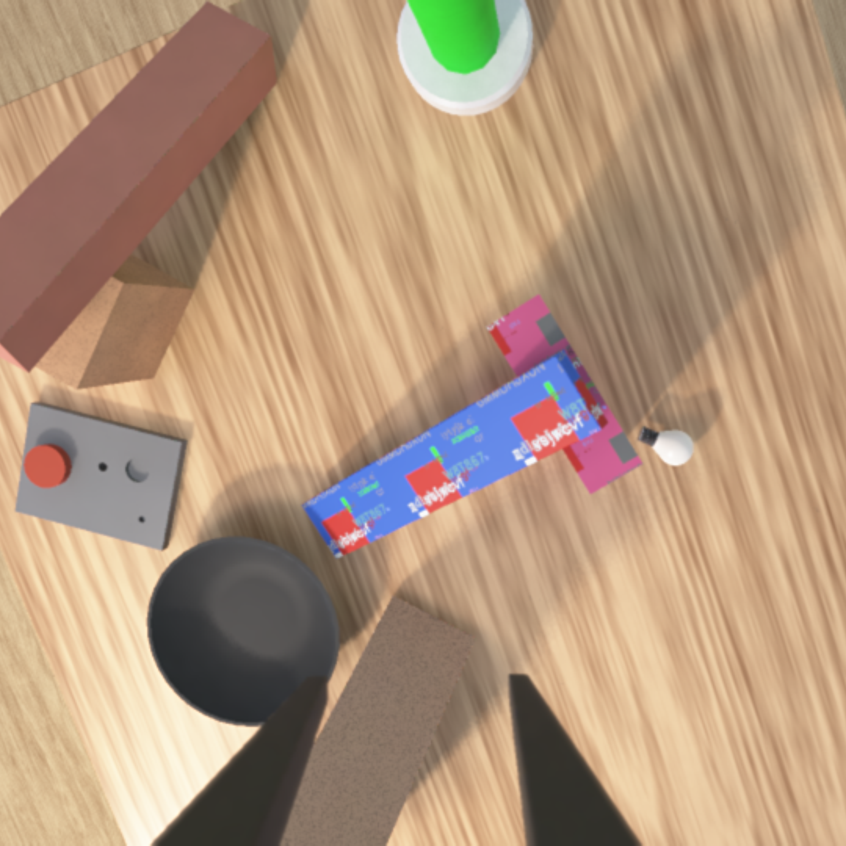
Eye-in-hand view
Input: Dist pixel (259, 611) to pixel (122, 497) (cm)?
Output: 13.5 cm
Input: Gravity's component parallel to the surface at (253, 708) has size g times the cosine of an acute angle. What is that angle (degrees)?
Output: 37 deg
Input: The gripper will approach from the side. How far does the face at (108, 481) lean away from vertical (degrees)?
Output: 90 deg
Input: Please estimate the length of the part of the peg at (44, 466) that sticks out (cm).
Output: 0.8 cm
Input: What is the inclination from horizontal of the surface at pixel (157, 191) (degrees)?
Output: 90 deg
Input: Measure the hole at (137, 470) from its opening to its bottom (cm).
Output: 0.4 cm
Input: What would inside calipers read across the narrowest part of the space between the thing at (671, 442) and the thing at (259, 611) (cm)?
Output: 24.6 cm
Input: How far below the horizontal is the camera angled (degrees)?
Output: 78 deg
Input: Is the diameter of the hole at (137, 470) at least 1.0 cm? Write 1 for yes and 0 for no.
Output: 1
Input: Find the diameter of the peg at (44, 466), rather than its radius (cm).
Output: 3.3 cm
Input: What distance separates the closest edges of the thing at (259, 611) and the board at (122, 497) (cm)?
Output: 2.5 cm
